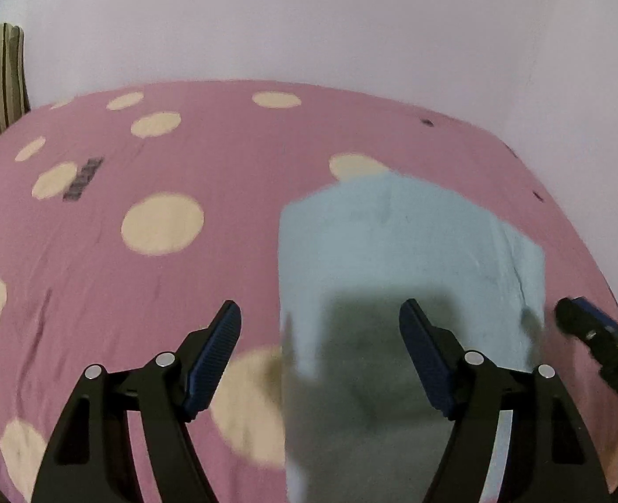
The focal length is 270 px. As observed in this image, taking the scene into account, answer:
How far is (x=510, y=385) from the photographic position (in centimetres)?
6.0

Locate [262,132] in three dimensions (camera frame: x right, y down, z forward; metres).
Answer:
(-0.080, -0.197, 0.421)

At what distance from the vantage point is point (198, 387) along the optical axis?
0.069 meters

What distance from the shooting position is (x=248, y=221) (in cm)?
30.8

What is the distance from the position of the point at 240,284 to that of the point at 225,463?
16.2 cm

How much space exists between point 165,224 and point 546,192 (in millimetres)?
843

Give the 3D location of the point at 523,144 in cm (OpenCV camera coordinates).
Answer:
(72.2, -36.0, 66.0)

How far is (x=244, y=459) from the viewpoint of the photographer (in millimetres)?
150

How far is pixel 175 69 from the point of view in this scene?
591 mm

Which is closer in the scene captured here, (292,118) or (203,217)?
(203,217)

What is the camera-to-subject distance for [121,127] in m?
0.414

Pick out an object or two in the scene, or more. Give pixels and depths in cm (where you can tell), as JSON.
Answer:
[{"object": "bedsheet", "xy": [101, 260], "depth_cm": 24.1}, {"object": "folded jacket", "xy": [409, 251]}, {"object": "plain pale wall", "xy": [321, 17], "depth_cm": 50.6}]

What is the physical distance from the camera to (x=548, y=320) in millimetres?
237

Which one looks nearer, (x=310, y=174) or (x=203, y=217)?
(x=203, y=217)

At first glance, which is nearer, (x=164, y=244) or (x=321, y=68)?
(x=164, y=244)

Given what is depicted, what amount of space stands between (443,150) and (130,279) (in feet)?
1.902

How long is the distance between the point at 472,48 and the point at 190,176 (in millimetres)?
810

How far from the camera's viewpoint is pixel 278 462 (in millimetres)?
152
